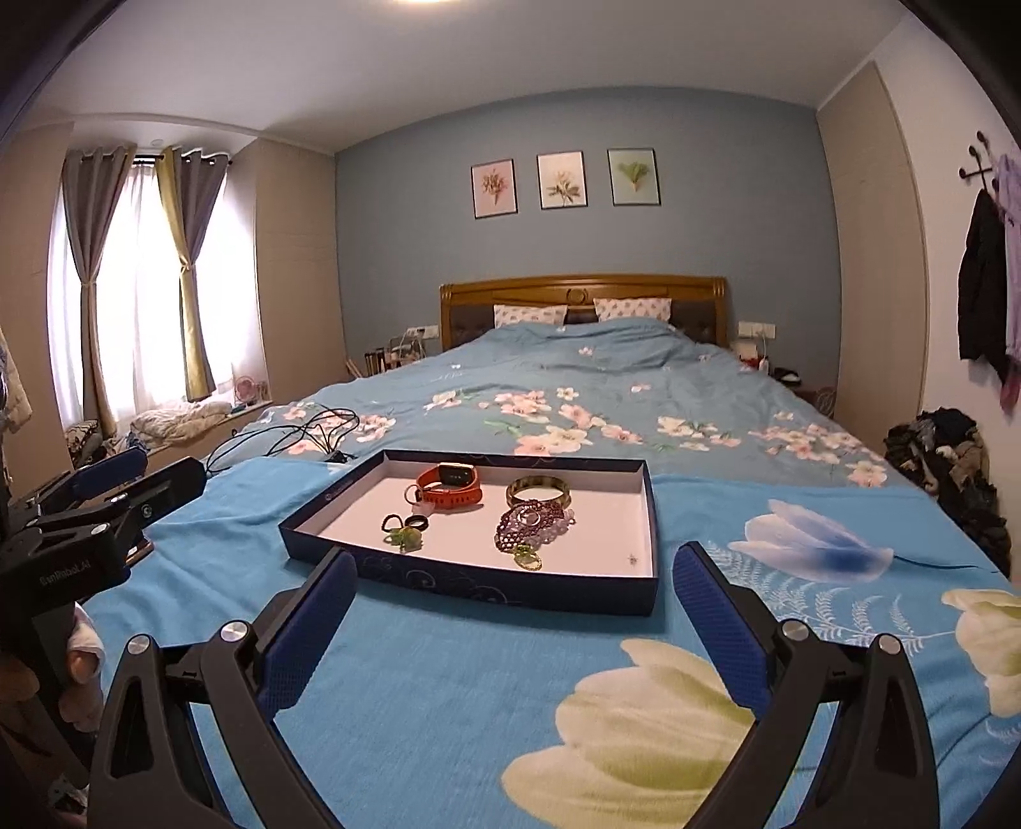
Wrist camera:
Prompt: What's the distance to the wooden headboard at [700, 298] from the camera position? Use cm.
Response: 197.8 cm

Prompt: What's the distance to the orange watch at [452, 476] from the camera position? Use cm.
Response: 41.4 cm

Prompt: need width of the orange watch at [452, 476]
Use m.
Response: 0.064 m

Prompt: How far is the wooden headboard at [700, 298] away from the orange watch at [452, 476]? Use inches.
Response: 83.8 in

